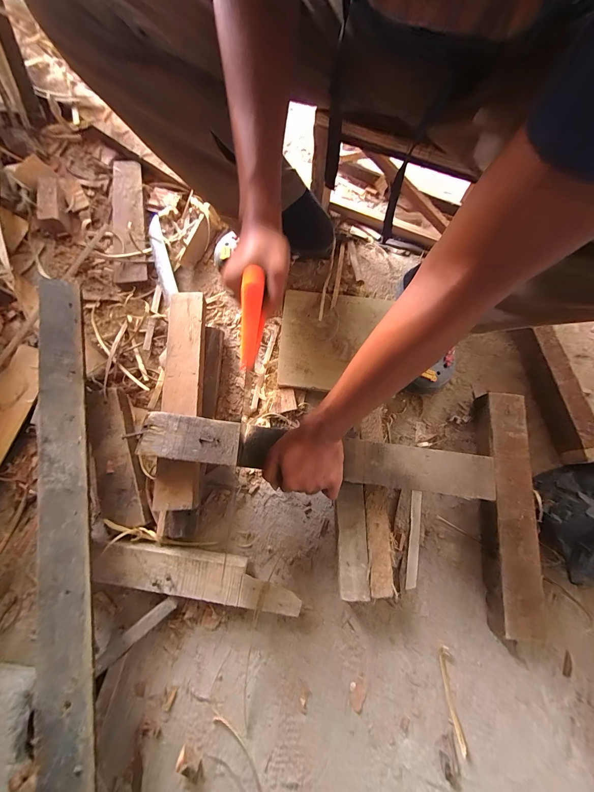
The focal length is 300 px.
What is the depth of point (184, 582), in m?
0.457
